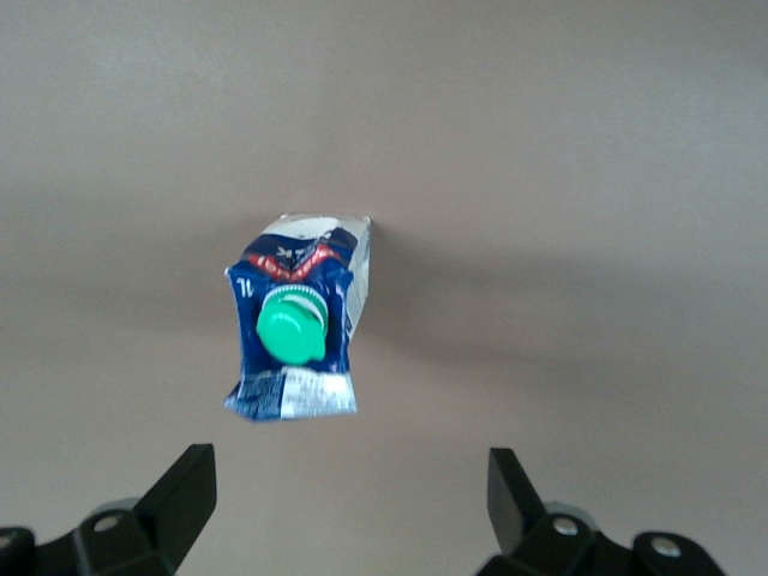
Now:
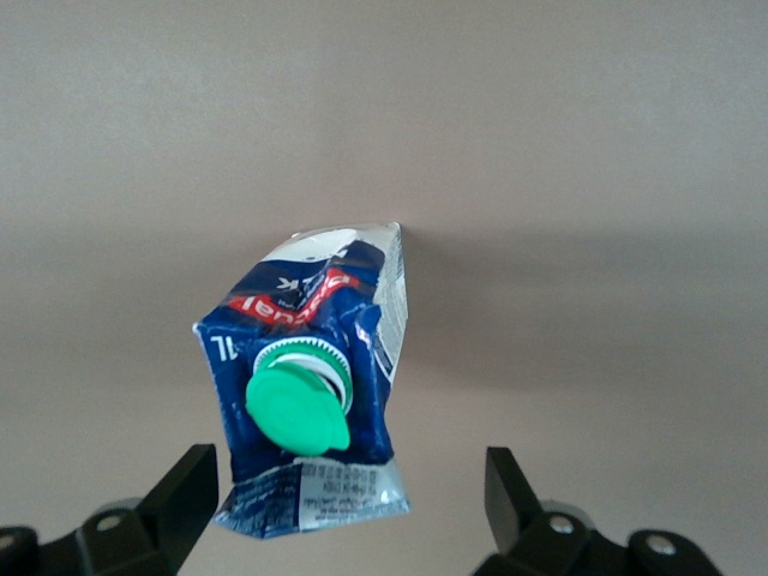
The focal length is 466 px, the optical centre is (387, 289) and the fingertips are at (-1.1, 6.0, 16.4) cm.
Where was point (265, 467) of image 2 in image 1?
[263, 370]
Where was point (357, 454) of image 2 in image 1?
[326, 368]
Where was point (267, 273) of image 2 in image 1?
[268, 242]
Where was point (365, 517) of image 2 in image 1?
[326, 413]
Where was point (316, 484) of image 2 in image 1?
[295, 388]
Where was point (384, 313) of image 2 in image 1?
[353, 282]
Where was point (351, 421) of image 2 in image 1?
[326, 343]
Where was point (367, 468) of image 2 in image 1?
[332, 378]
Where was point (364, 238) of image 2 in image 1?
[343, 226]
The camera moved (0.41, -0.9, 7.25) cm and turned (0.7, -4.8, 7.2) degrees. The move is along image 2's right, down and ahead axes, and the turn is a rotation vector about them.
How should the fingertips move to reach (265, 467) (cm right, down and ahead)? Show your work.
Same point in image 1: (263, 370)
Lens distortion: small
Corrected for the turn = (263, 370) rotated by (-0.7, 4.8, -7.2) degrees = (315, 387)
Shift in y = 387 - 467 = -80 px
Pixels from centre = 387 - 289 = 98 px
Depth = (focal length × move down - pixels from centre × move ahead) / shift = (466 × (-0.9) - 98 × 7.25) / (-80) = (-419.4 - 710.5) / (-80) = -1129.9 / (-80) = 14.1 cm
Right of the camera = (x - centre x) × depth / focal length = (265 - 387) × 14.1 / 466 = -3.7 cm
Down from the camera = (y - centre y) × depth / focal length = (467 - 289) × 14.1 / 466 = 5.4 cm
Offset = (right, down, depth) - fingertips = (-3.7, 5.4, 14.1) - (-1.1, 6.0, 16.4) = (-2.6, -0.6, -2.3) cm
Would the fingertips close on that exact spot? maybe
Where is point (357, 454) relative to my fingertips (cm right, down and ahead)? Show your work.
Same point in image 1: (326, 368)
Lens distortion: small
Corrected for the turn = (326, 368) rotated by (-0.7, 4.8, -7.2) degrees = (376, 378)
Shift in y = 378 - 454 = -76 px
Pixels from centre = 378 - 289 = 89 px
Depth = (focal length × move down - pixels from centre × move ahead) / shift = (466 × (-0.9) - 89 × 7.25) / (-76) = (-419.4 - 645.25) / (-76) = -1064.65 / (-76) = 14.0 cm
Right of the camera = (x - centre x) × depth / focal length = (357 - 387) × 14.0 / 466 = -0.9 cm
Down from the camera = (y - centre y) × depth / focal length = (454 - 289) × 14.0 / 466 = 5.0 cm
Offset = (right, down, depth) - fingertips = (-0.9, 5.0, 14.0) - (-1.1, 6.0, 16.4) = (0.2, -1.0, -2.4) cm
Would the fingertips close on that exact spot? maybe
